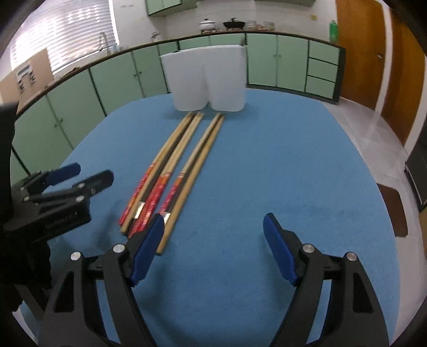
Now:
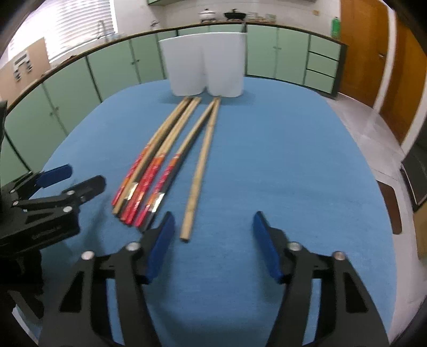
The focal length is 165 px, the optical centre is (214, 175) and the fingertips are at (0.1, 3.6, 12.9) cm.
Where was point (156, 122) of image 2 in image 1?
[160, 140]
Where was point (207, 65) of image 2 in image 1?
[209, 79]
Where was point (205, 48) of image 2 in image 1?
[206, 62]
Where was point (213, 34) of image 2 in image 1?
[213, 48]
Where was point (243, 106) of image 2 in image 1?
[246, 120]
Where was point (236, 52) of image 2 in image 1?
[237, 65]
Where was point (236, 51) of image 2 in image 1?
[237, 65]
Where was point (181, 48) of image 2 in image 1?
[183, 63]
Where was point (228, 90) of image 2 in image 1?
[230, 104]
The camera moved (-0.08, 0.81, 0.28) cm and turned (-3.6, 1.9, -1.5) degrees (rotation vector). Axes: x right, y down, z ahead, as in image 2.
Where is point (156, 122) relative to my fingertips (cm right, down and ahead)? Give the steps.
Same point in image 1: (160, 140)
Lens distortion: small
Corrected for the turn = (160, 140) rotated by (3.6, -1.9, 1.5) degrees = (154, 127)
Disparity in y = 127 - 122 = 5 px, too small to triangulate
Depth by eye: about 23.4 cm
Right of the camera: about -9.0 cm
Down from the camera: about -8.1 cm
Offset = (right, down, depth) - fingertips = (-9.0, -8.1, 23.4) - (0.1, 3.6, 12.9) = (-9.1, -11.7, 10.5) cm
Between the fingers? no
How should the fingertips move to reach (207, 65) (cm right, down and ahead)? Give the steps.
Same point in image 1: (209, 79)
Lens distortion: too large to triangulate
Depth by eye: about 23.9 cm
Right of the camera: about -1.1 cm
Down from the camera: about -19.0 cm
Offset = (right, down, depth) - fingertips = (-1.1, -19.0, 23.9) - (0.1, 3.6, 12.9) = (-1.2, -22.6, 11.0) cm
Between the fingers? no
